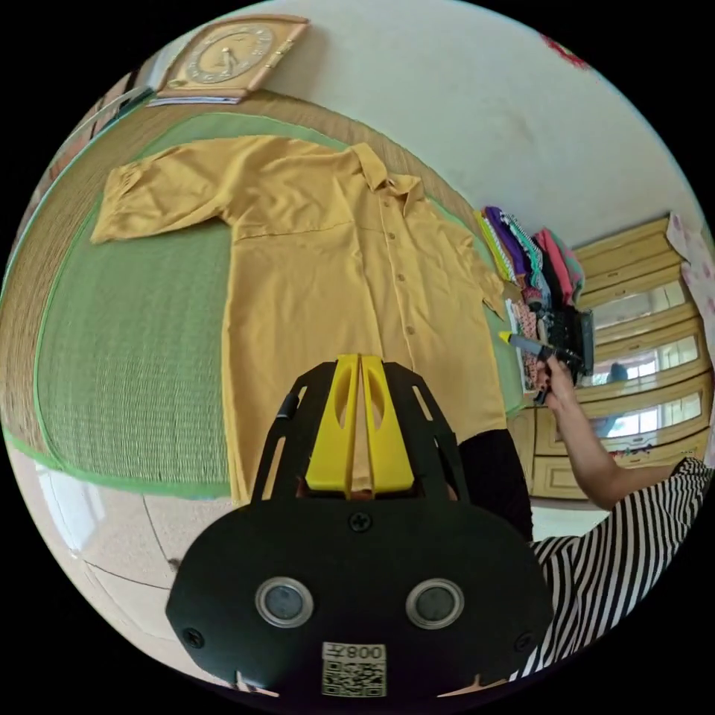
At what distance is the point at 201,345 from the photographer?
187 millimetres

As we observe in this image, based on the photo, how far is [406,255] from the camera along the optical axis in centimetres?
39.6

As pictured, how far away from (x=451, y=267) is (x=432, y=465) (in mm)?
546

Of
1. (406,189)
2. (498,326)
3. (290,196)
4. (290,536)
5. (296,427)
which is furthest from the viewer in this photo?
(498,326)

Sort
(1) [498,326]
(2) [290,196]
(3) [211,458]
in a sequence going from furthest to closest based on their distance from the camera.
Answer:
(1) [498,326]
(2) [290,196]
(3) [211,458]

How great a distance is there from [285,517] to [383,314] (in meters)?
0.318

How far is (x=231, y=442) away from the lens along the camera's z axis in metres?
0.182

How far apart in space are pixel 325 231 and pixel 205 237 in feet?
0.588

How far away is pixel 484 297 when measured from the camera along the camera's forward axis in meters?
0.552

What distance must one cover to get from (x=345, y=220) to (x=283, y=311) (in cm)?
20.6

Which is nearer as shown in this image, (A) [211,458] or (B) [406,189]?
(A) [211,458]

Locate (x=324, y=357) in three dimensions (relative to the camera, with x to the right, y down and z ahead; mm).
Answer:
(-46, -7, 262)

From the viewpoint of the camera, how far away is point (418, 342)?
364 millimetres

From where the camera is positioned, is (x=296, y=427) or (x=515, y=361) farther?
(x=515, y=361)

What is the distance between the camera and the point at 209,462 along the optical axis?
0.166 metres

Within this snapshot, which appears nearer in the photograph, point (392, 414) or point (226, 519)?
point (226, 519)

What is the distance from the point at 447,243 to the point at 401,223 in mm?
174

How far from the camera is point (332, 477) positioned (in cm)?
6.2

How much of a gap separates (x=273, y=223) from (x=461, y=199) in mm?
936

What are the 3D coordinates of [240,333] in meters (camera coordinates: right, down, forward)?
(-0.133, -0.032, 0.208)

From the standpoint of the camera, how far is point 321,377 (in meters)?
0.102

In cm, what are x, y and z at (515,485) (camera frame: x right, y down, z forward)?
(37.7, 30.1, 37.4)

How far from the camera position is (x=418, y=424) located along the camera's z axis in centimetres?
8.0
